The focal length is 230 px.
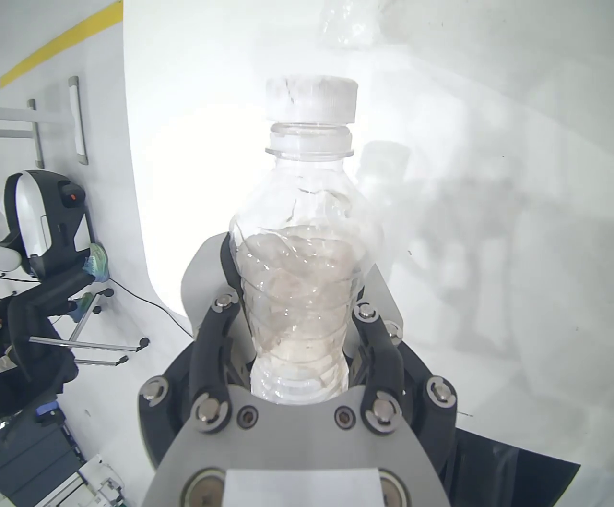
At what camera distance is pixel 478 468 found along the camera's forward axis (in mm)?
461

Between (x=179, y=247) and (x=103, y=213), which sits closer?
(x=179, y=247)

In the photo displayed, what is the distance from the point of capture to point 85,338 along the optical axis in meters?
1.869

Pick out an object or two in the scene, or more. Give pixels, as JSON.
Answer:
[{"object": "clear plastic bottle", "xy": [307, 192]}]

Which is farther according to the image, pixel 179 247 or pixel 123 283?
pixel 123 283

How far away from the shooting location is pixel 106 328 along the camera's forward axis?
1689mm

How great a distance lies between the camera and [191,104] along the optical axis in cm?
19.8

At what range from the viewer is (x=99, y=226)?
54.11 inches

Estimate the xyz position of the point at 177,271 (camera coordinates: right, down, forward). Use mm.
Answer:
(-142, 20, 268)

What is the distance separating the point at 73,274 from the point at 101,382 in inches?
55.06

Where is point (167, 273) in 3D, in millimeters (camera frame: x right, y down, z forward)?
(-160, 23, 278)

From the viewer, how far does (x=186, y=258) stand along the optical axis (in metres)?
0.255

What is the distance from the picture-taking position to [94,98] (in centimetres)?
111.7

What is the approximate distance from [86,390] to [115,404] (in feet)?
1.870

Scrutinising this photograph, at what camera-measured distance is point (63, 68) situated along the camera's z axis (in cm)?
112.1

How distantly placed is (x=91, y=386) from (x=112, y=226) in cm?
196.2

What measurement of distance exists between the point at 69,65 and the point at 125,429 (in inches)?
116.95

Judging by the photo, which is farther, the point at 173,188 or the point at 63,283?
the point at 63,283
